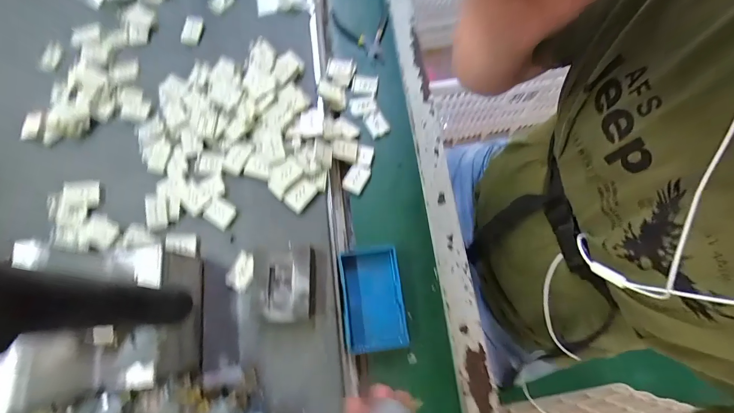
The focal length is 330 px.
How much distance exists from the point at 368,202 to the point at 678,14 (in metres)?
0.34

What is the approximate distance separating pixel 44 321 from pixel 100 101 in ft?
1.31

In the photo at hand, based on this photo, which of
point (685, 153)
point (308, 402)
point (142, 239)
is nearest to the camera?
point (685, 153)

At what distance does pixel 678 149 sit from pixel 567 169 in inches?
4.51

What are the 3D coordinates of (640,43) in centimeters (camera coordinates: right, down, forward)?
(19.8, -11.8, 23.9)

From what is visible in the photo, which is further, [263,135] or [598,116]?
[263,135]

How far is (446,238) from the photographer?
0.43m

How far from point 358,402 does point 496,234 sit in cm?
27.3

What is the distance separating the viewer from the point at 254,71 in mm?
458

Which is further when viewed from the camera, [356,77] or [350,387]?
[356,77]

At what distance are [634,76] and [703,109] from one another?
5.3cm

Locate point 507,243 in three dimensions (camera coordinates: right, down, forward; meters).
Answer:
(0.177, 0.046, 0.416)

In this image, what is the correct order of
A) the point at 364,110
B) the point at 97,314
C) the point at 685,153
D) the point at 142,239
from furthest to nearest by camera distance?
the point at 364,110, the point at 142,239, the point at 685,153, the point at 97,314

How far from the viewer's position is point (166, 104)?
1.516 feet

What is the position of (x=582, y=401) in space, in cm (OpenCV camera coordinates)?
(57.7, 52.3, 88.6)

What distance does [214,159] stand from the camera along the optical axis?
0.43 meters

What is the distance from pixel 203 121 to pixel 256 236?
17.4 cm

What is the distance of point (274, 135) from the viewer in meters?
0.42

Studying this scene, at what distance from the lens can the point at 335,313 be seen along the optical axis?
39.5cm

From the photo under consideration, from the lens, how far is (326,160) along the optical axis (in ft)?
1.40

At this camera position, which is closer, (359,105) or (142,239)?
(142,239)

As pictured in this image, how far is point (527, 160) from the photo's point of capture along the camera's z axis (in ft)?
1.36

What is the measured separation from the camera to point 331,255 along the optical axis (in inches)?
16.13
